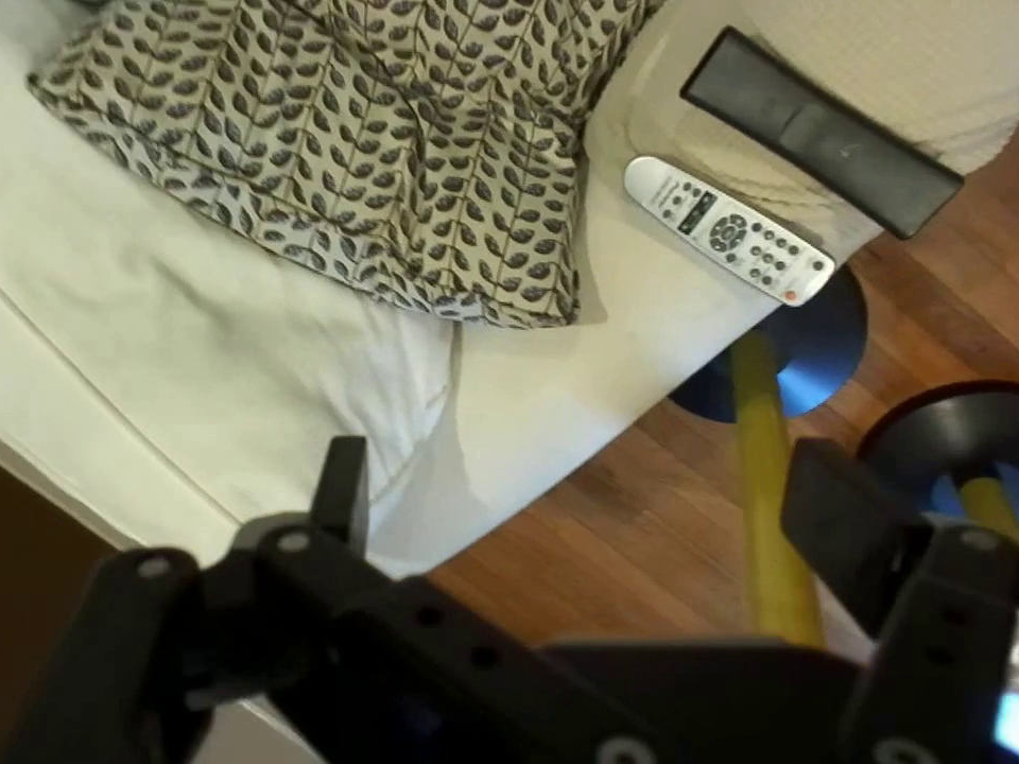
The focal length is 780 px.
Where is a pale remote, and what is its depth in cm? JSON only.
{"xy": [728, 231], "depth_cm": 57.0}
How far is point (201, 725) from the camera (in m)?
0.111
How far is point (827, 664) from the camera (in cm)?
9.2
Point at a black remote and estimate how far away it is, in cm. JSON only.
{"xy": [818, 136], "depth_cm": 52.5}
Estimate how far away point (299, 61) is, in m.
0.634
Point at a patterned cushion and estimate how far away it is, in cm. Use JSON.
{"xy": [378, 138], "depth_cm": 64.1}
